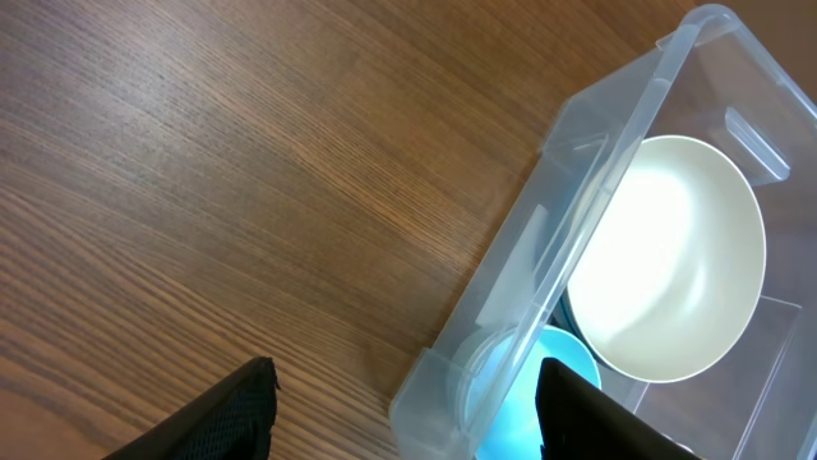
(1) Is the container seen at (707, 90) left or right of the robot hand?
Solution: right
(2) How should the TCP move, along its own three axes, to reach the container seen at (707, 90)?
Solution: 22.7 cm right / 3.1 cm up / 25.6 cm forward
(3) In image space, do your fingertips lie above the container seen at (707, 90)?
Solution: no
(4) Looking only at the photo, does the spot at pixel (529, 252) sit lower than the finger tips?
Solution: no
